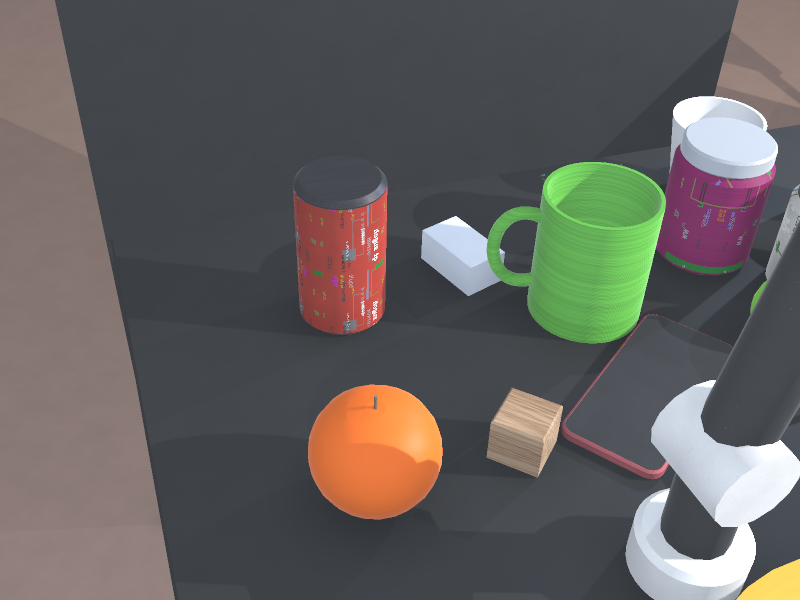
[request] which is deeper the can seen at (341, 243) or the spot at pixel (130, 169)
(a) the can seen at (341, 243) (b) the spot at pixel (130, 169)
[reply] (b)
[request] Tell me how far into the scene the box seen at (459, 255) sits, measured from the camera.
(a) 11 in (b) 30 in (c) 6 in (d) 18 in
[reply] (b)
[request] What's the distance from my viewpoint to the jar seen at (716, 195)?
(a) 8 in (b) 15 in (c) 4 in (d) 29 in
[reply] (d)
[request] which of the phone seen at (642, 392) and the spot at pixel (405, 216) does the camera see from farther away
(a) the spot at pixel (405, 216) (b) the phone seen at (642, 392)
[reply] (a)
[request] Of the spot at pixel (84, 102) and the spot at pixel (549, 447), which lies nearer to the camera?
(a) the spot at pixel (84, 102) (b) the spot at pixel (549, 447)
[reply] (b)
[request] In this image, is the spot at pixel (342, 308) over 12 in away from the camera?
(a) No (b) Yes
[reply] (b)
[request] Determine the distance from the spot at pixel (614, 192) to the box seen at (459, 255).
(a) 5 in (b) 4 in
[reply] (a)
[request] Work out how far the can seen at (341, 243) is from the spot at pixel (675, 198).
(a) 22 in (b) 11 in (c) 6 in (d) 45 in
[reply] (b)
